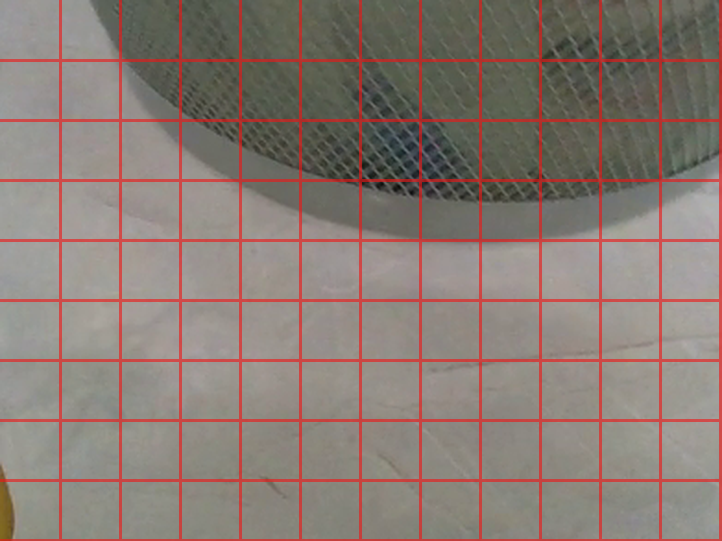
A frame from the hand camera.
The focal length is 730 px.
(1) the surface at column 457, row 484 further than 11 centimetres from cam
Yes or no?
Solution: yes
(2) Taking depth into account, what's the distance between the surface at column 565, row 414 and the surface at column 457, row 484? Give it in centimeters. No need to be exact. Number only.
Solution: 3
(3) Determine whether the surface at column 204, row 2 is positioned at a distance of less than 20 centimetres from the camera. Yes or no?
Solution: yes
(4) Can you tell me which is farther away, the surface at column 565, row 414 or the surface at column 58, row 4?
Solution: surface at column 58, row 4
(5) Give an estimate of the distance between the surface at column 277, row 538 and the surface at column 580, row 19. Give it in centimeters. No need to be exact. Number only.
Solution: 11
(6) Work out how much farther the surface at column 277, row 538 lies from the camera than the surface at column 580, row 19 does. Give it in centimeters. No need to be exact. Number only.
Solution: 3
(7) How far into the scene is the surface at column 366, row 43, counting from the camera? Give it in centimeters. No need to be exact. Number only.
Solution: 12
